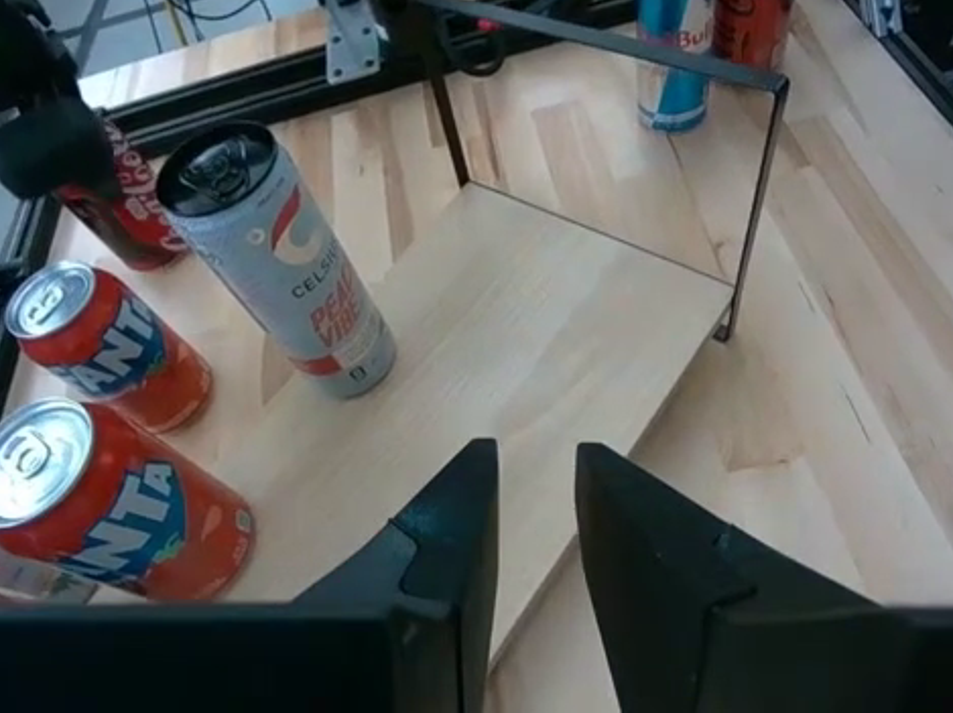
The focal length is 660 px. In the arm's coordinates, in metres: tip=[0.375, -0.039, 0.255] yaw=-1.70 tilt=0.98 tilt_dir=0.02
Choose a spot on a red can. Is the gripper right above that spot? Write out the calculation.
Red can: pixel (90, 498)
Going straight down, the gripper lands at: (611, 696)
Error right in the image ≈ -0.182 m
Error up in the image ≈ 0.051 m
Image right, in the arm's axes = (cos(yaw), sin(yaw)) = (cos(-1.70), sin(-1.70)) = (-0.129, -0.992)
Image up, in the arm's axes = (-sin(yaw), cos(yaw)) = (0.992, -0.129)
Move = error right × image right + error up × image up = -0.182 × (-0.129, -0.992) + 0.051 × (0.992, -0.129) = (0.074, 0.174) m
New position = tip + move = (0.375, -0.039) + (0.074, 0.174) = (0.449, 0.135) m
Distance to move = √(0.074² + 0.174²) = 0.189 m
Lined up (within 0.02 m)? 0.189 ≥ 0.02, so no
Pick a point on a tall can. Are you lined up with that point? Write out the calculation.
Tall can: pixel (242, 212)
Going straight down, the gripper lands at: (611, 696)
Error right in the image ≈ -0.119 m
Error up in the image ≈ 0.150 m
Image right, in the arm's axes = (cos(yaw), sin(yaw)) = (cos(-1.70), sin(-1.70)) = (-0.129, -0.992)
Image up, in the arm's axes = (-sin(yaw), cos(yaw)) = (0.992, -0.129)
Move = error right × image right + error up × image up = -0.119 × (-0.129, -0.992) + 0.150 × (0.992, -0.129) = (0.164, 0.099) m
New position = tip + move = (0.375, -0.039) + (0.164, 0.099) = (0.539, 0.060) m
Distance to move = √(0.164² + 0.099²) = 0.192 m
Lined up (within 0.02 m)? 0.192 ≥ 0.02, so no
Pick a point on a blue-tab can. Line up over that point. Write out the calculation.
Blue-tab can: pixel (667, 102)
Going straight down, the gripper lands at: (611, 696)
Error right in the image ≈ 0.086 m
Error up in the image ≈ 0.383 m
Image right, in the arm's axes = (cos(yaw), sin(yaw)) = (cos(-1.70), sin(-1.70)) = (-0.129, -0.992)
Image up, in the arm's axes = (-sin(yaw), cos(yaw)) = (0.992, -0.129)
Move = error right × image right + error up × image up = 0.086 × (-0.129, -0.992) + 0.383 × (0.992, -0.129) = (0.369, -0.135) m
New position = tip + move = (0.375, -0.039) + (0.369, -0.135) = (0.744, -0.174) m
Distance to move = √(0.369² + (-0.135)²) = 0.393 m
Lined up before the move (within 0.02 m)? 0.393 ≥ 0.02, so no
